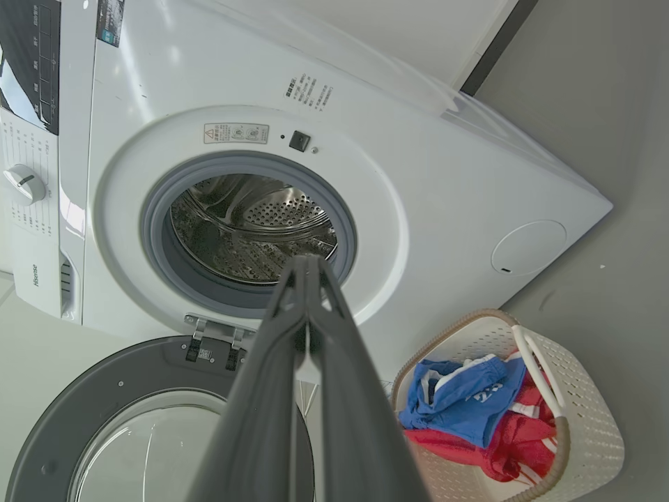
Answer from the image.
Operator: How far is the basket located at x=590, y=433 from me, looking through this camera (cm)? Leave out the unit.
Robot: 39.7
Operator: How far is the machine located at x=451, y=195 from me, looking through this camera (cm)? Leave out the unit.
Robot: 48.1
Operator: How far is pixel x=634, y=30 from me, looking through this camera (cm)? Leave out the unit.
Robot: 60.0
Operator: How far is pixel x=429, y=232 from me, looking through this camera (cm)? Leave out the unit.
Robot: 52.0
